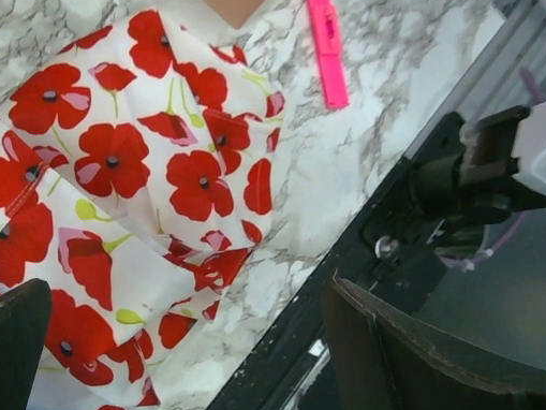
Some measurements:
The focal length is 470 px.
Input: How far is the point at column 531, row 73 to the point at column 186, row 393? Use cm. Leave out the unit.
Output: 58.5
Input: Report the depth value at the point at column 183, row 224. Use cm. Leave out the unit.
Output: 35.9
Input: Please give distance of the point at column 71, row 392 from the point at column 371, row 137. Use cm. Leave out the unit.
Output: 38.6
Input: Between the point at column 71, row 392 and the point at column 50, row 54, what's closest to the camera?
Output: point at column 71, row 392
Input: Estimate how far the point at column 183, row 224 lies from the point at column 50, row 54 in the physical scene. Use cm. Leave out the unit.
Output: 18.6
